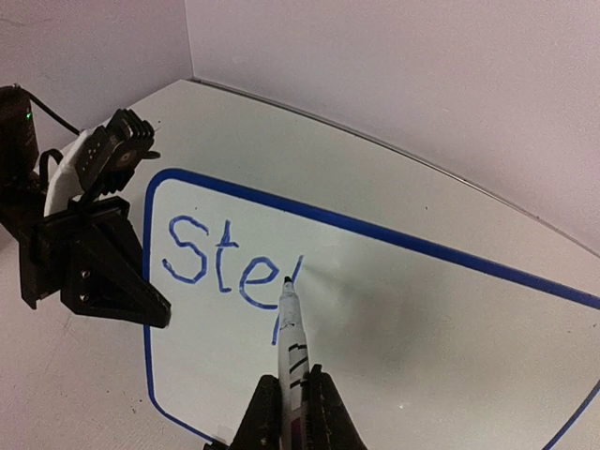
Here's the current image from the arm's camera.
Could you check which is nearer to the camera, point (355,245) or point (47,66)?

I'd say point (355,245).

What's the z-distance of point (475,313) from the camera?

I'd estimate 131 mm.

From the camera, how far is point (39,308)?

It's about 306 mm away.

Point (407,386) or point (510,278), farther from camera?

I think point (407,386).

200 mm — is point (370,192) closer than that to the camera?

no

need distance point (510,278) to point (370,192)

Somewhere around 338 mm.

